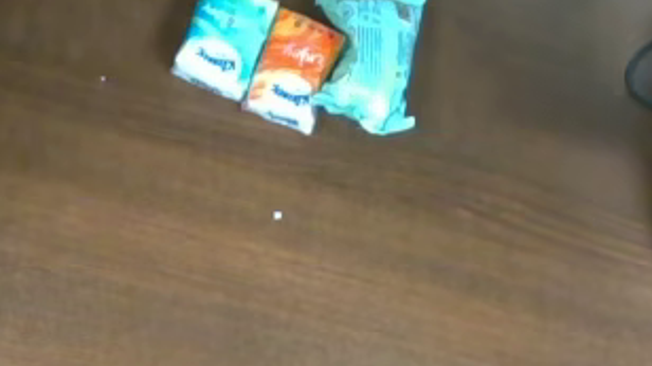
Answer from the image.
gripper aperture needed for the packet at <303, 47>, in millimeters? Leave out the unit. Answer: 43
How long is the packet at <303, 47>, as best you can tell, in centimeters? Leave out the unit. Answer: 7.6
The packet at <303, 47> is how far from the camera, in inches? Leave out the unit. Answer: 18.4
